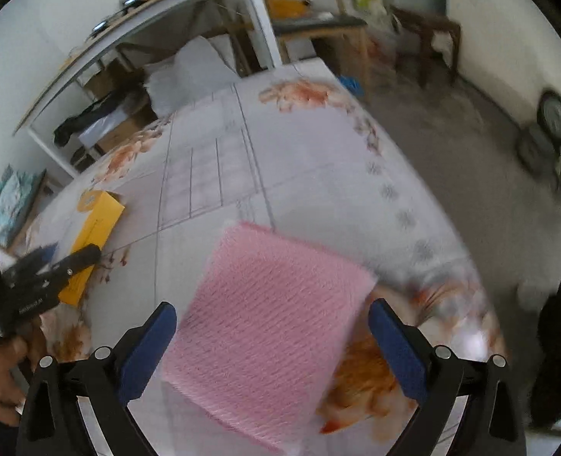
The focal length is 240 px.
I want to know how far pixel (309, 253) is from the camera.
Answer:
Around 13.0 centimetres.
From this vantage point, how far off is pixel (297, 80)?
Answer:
The camera is 27.3 centimetres from pixel (297, 80).
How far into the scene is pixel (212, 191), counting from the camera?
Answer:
About 19.1 centimetres.
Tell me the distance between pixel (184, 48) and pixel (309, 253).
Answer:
~140.2 centimetres
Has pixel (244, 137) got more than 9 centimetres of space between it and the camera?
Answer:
Yes
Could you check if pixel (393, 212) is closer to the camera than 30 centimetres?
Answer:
Yes
